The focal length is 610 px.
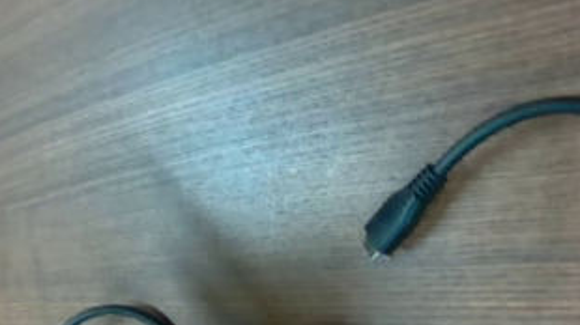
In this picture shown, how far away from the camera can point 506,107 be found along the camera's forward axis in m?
0.219

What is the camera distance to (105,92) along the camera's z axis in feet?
1.102

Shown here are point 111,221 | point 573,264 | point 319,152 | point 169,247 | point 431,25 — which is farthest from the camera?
point 111,221

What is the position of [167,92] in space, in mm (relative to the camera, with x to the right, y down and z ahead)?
(-63, -36, 310)

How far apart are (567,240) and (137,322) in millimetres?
220

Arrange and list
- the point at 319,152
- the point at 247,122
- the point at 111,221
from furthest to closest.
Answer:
the point at 111,221 > the point at 247,122 > the point at 319,152

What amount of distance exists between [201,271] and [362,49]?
0.133 m

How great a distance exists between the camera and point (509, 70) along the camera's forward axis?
0.219m

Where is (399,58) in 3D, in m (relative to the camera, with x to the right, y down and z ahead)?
(0.042, -0.040, 0.241)

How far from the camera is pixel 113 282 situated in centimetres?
33.4

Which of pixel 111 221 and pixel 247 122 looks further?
pixel 111 221

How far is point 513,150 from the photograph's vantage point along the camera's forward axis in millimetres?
218

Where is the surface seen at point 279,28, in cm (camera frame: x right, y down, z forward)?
(-0.5, -5.9, 27.2)

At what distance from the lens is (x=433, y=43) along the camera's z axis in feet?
0.766

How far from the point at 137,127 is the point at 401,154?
0.151m

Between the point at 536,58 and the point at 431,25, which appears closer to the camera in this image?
the point at 536,58

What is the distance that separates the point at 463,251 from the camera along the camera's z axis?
22.7 cm

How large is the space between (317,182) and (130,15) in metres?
0.145

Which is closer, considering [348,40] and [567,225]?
[567,225]

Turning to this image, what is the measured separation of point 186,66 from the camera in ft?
0.993

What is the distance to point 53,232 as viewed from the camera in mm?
363

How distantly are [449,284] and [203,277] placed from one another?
4.86 inches
